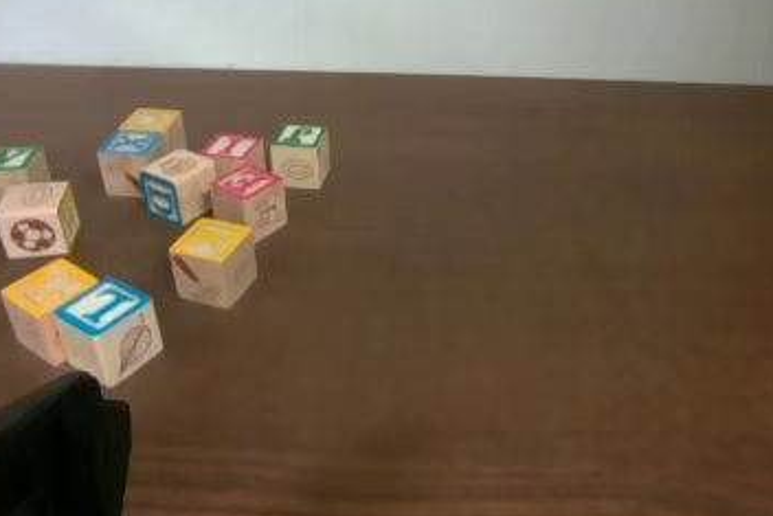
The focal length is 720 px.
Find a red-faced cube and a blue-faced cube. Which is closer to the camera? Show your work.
Red-faced cube: at (249, 192), depth ≈ 39.5 cm
Blue-faced cube: at (106, 321), depth ≈ 30.2 cm
Depths: 30.2 < 39.5
Closer to the camera: blue-faced cube
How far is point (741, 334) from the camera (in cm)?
35.7
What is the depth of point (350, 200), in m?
0.447
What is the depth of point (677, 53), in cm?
62.7
